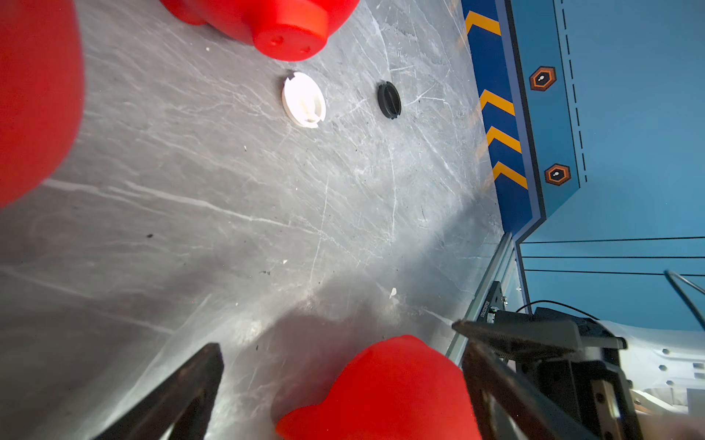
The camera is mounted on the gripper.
Measure the sideways offset of the red piggy bank near (287,28) from the jaws.
A) right: 0.024 meters
B) left: 0.024 meters
Answer: B) left: 0.024 meters
Report the distance the red piggy bank near (287,28) lies ahead of the fingertips along the gripper's heading.
A) 0.120 meters
B) 0.064 meters
Answer: B) 0.064 meters
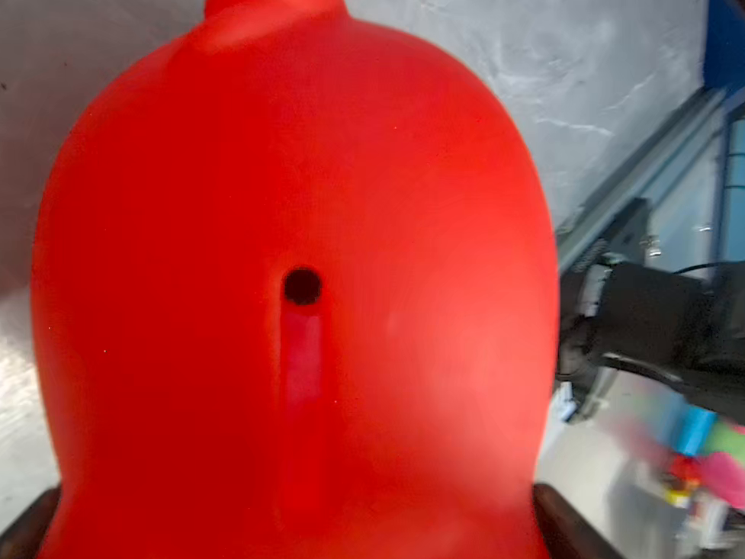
Measure the sideways offset of the red piggy bank from the jaws.
Answer: left: 0.001 meters
